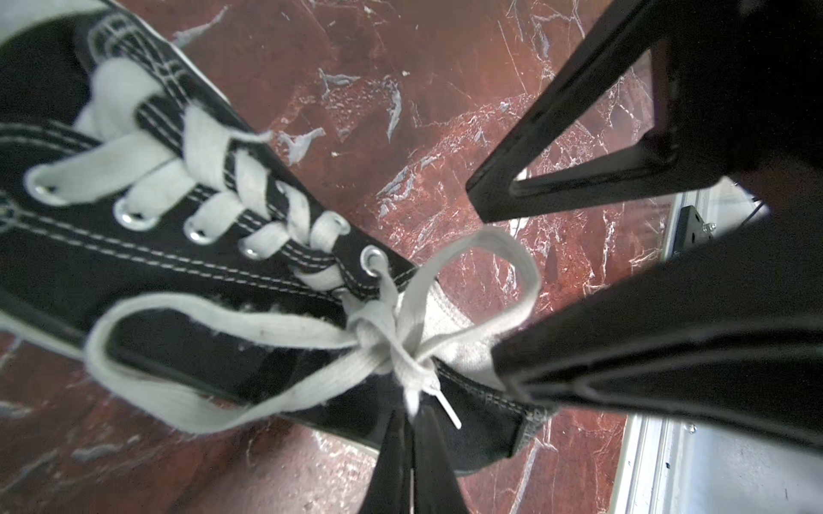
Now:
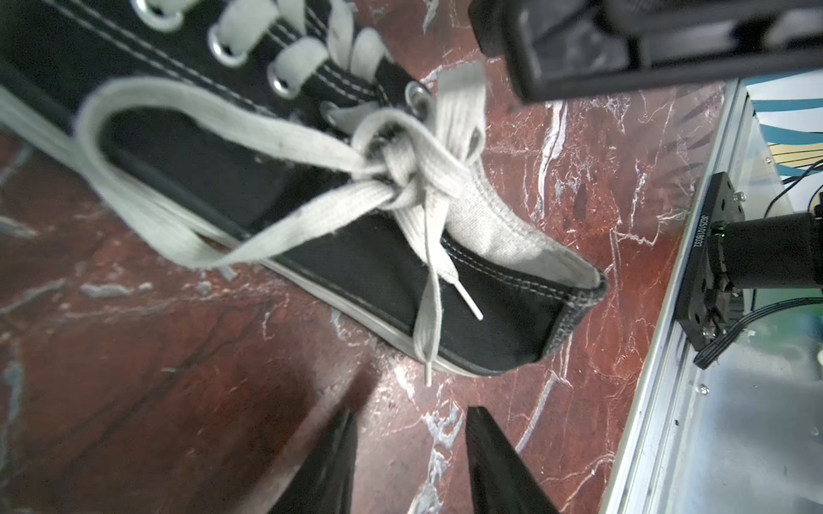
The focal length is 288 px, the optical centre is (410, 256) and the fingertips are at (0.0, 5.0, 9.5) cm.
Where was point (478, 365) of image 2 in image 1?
[456, 469]
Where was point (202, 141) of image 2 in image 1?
[191, 328]
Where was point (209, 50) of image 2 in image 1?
[185, 237]
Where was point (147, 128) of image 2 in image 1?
[144, 325]
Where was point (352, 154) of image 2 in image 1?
[327, 329]
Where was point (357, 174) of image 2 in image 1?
[332, 349]
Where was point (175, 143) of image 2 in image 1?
[168, 333]
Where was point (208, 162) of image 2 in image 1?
[197, 344]
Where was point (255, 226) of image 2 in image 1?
[248, 394]
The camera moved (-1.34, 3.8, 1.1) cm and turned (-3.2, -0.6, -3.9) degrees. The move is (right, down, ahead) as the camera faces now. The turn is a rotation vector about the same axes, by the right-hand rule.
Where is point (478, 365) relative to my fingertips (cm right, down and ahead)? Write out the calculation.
Same point in image 1: (456, 469)
Lens distortion: small, but non-square pixels can throw off triangulation
Depth ≈ 11.5 cm
Right of the camera ≈ 2.7 cm
Down from the camera ≈ 4.1 cm
From the fingertips = (right, down, depth) - fingertips = (2.7, 4.1, 11.5) - (0.0, 5.0, 9.5) = (2.7, -0.9, 2.0) cm
If I closed now, would that point be between the fingertips? no
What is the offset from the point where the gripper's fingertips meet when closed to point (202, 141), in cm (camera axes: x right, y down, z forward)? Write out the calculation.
Same point in image 1: (191, 328)
Lens distortion: small, but non-square pixels can throw off triangulation
Depth ≈ 8.0 cm
Right of the camera ≈ -5.8 cm
Down from the camera ≈ -3.0 cm
From the fingertips = (right, down, depth) - fingertips = (-5.8, -3.0, 8.0) - (0.0, 5.0, 9.5) = (-5.8, -8.0, -1.5) cm
If I closed now, would that point be between the fingertips? no
